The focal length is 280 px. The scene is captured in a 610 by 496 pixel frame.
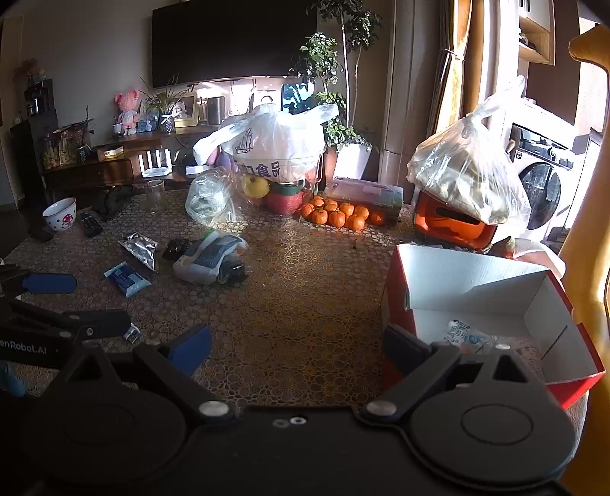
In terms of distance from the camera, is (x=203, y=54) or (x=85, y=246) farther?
(x=203, y=54)

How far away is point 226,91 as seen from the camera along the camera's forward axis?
5.704 feet

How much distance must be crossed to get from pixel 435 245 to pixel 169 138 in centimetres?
197.2

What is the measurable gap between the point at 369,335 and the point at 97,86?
2.65m

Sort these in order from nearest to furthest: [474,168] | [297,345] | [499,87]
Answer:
[297,345] → [474,168] → [499,87]

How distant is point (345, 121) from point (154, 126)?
142.0 centimetres

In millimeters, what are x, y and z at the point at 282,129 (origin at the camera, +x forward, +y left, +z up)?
(519, 34, 258)

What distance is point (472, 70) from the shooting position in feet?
3.42

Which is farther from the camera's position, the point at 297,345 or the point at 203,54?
the point at 203,54

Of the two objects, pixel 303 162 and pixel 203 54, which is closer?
pixel 303 162

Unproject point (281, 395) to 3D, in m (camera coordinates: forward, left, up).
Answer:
(0.292, 0.020, -0.150)

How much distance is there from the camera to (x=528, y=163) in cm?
119.7

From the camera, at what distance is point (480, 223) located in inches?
19.51

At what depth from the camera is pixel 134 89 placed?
1.64m

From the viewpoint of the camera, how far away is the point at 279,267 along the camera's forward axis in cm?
48.5

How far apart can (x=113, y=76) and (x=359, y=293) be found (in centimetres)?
246.9

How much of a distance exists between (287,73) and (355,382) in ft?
6.09

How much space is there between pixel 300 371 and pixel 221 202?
16.32 inches

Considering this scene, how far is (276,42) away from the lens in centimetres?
143.0

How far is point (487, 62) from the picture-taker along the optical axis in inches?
37.54

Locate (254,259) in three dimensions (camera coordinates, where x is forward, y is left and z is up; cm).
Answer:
(50.3, 8.1, 0.2)

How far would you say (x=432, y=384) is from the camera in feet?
0.20

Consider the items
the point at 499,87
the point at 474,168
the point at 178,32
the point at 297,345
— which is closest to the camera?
the point at 297,345
